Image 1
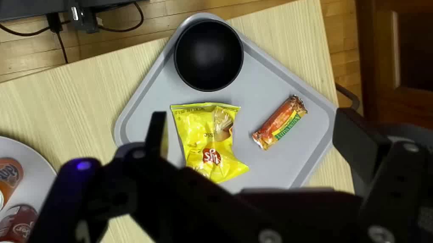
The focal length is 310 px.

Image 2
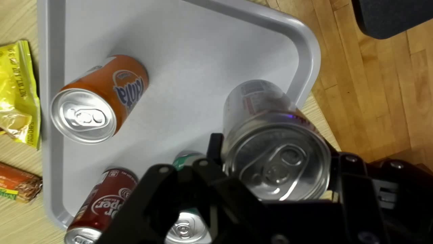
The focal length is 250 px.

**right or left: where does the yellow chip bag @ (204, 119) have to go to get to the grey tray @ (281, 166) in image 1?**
right

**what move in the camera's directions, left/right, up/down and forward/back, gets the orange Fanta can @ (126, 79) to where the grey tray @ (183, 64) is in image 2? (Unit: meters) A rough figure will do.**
right by 0.05 m, then up by 0.03 m, then forward by 0.05 m

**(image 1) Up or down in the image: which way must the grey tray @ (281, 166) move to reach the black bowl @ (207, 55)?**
up

